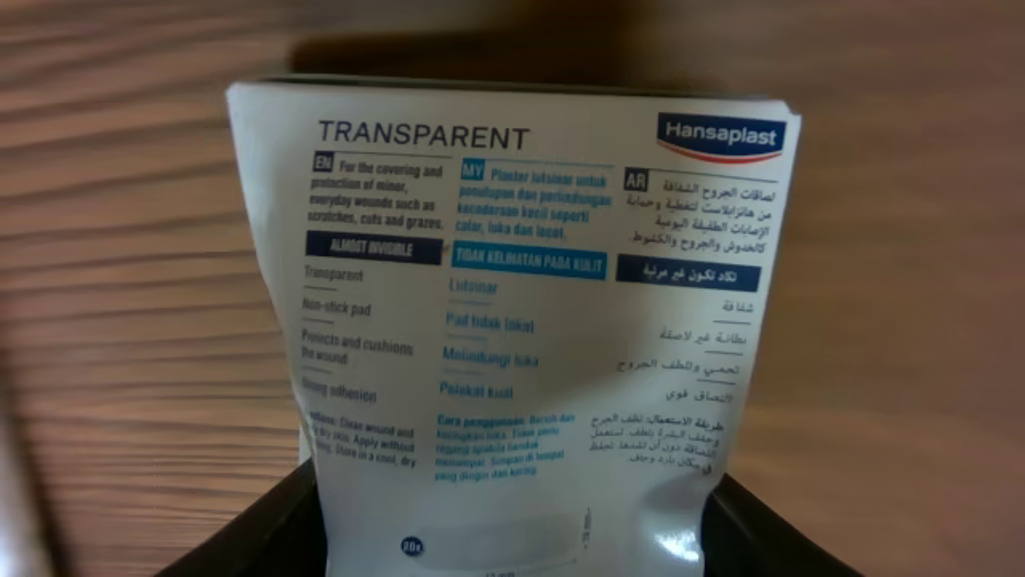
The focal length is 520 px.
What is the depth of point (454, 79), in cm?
9.1
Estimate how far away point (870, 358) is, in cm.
12.3
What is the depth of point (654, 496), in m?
0.074
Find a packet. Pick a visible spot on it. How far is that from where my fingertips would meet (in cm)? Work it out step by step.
Where the fingertips would meet: at (506, 477), depth ≈ 9.5 cm
Packet: at (518, 233), depth ≈ 6.7 cm
Forward = object depth - fingertip depth = 6.7 - 9.5 = -2.8 cm
Right of the fingertips ≈ 0.2 cm
Down from the fingertips ≈ -4.2 cm
Straight-line distance = √(forward² + right² + down²) = √((-2.8)² + 0.2² + (-4.2)²) = 5.1 cm
